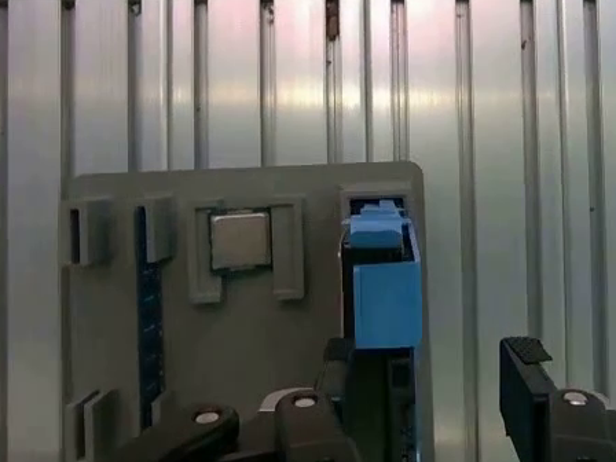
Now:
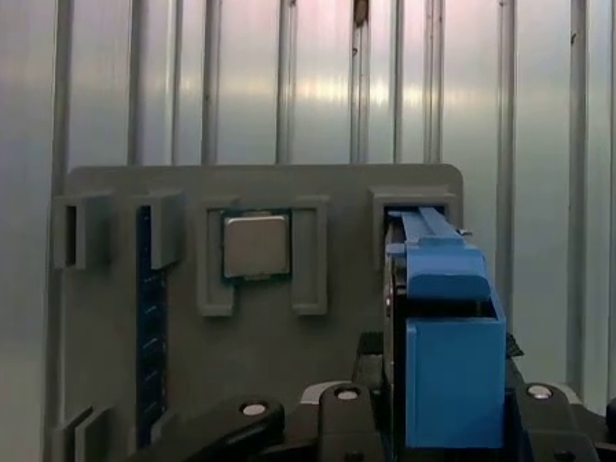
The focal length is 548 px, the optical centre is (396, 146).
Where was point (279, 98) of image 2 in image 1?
[262, 107]
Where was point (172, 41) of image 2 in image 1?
[164, 61]
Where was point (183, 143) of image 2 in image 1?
[177, 150]
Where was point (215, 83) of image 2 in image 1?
[204, 96]
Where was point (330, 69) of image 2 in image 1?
[307, 80]
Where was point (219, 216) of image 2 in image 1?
[206, 215]
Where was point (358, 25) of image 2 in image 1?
[331, 40]
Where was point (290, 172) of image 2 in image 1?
[268, 173]
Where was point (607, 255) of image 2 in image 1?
[560, 236]
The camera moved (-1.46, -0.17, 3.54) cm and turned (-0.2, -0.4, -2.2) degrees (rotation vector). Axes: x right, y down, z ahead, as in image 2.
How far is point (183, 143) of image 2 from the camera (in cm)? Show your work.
In image 1: (177, 150)
Lens distortion: small
Corrected for the turn = (177, 150) rotated by (0.2, 0.4, 2.2) degrees = (181, 140)
Disparity in y = 140 − 143 = -3 px, too small to triangulate
Depth ≈ 29.3 cm
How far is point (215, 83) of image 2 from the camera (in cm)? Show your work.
In image 1: (204, 96)
Lens distortion: small
Corrected for the turn = (204, 96) rotated by (0.2, 0.4, 2.2) degrees = (210, 87)
Disparity in x = 210 − 215 = -5 px, too small to triangulate
Depth ≈ 29.7 cm
